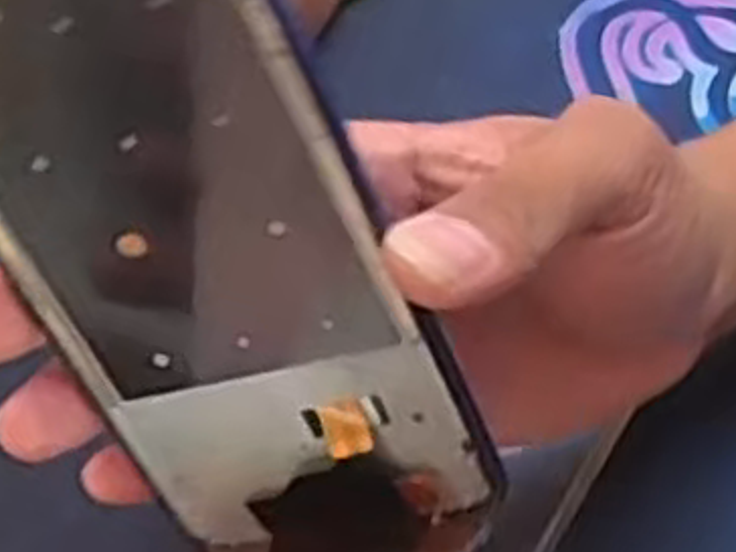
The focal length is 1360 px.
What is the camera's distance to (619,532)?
0.390 m

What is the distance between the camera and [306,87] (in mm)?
247

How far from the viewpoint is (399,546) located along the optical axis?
12.61 inches

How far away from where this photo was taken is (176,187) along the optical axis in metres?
0.370

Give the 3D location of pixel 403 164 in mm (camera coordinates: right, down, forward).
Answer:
(8, -25, 311)

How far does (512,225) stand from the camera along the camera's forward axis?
273 mm

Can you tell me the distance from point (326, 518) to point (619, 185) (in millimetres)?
104

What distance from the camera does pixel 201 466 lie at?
12.37 inches

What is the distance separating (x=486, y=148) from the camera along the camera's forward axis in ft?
1.023

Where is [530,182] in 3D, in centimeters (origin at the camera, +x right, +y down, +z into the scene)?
(3.3, -1.9, 28.1)

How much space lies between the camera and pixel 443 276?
0.259 meters

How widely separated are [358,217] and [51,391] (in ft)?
0.265

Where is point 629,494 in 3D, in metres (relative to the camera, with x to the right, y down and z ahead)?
(0.075, 0.063, 0.394)

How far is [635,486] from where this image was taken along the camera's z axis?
39.5 centimetres
